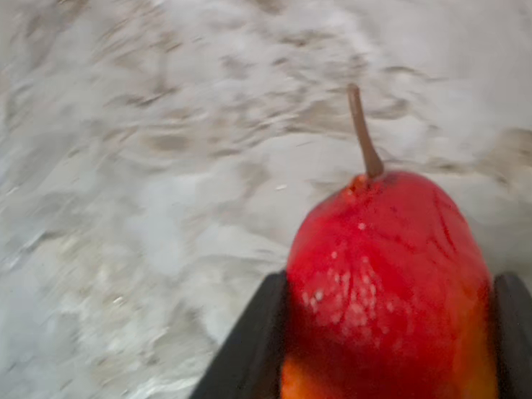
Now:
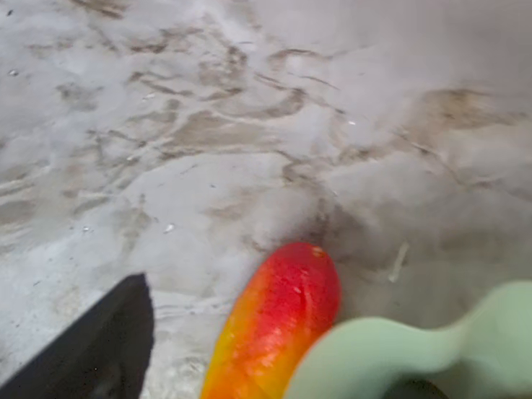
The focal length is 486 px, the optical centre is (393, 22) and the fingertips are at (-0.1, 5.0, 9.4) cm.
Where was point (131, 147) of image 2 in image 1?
[265, 115]
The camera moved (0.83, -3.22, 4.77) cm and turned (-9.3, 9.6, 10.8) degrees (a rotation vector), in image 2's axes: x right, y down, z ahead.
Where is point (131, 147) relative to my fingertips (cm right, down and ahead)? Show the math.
In image 1: (265, 115)
Lens distortion: small
Without the rotation = (265, 115) rotated by (9.3, -9.6, -10.8) degrees = (191, 69)
Shift in y = 69 - 147 = -78 px
Pixels from centre = 69 - 22 = 47 px
Depth = (focal length * move down - pixels from centre * move ahead) / shift = (486 * (-3.22) - 47 * 4.77) / (-78) = (-1564.92 - 224.19) / (-78) = -1789.11 / (-78) = 22.9 cm
Right of the camera: about -12.4 cm
Down from the camera: about 5.5 cm
From the fingertips = (right, down, depth) - fingertips = (-12.4, 5.5, 22.9) - (-0.1, 5.0, 9.4) = (-12.3, 0.5, 13.5) cm
Between the fingers? no
